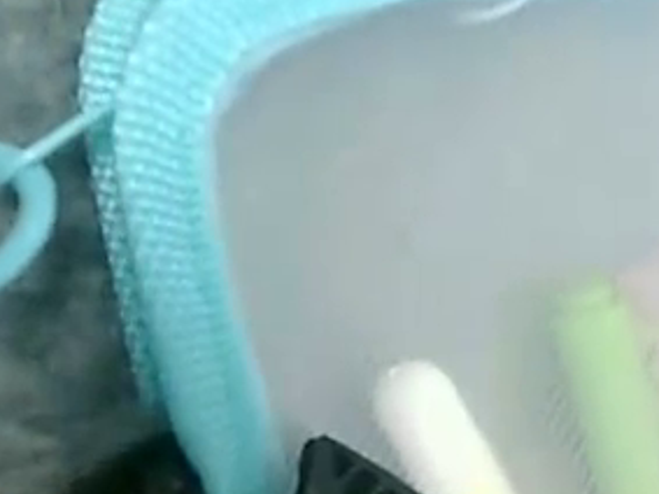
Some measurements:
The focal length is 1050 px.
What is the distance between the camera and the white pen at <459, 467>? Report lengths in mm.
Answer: ~138 mm
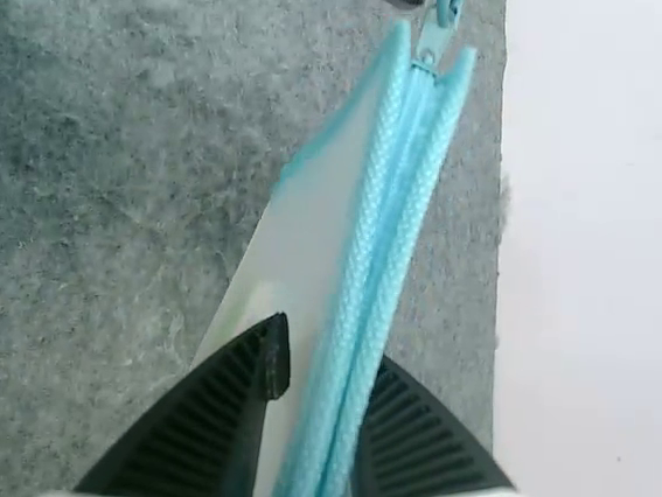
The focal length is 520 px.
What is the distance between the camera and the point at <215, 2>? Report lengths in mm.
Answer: ~337 mm
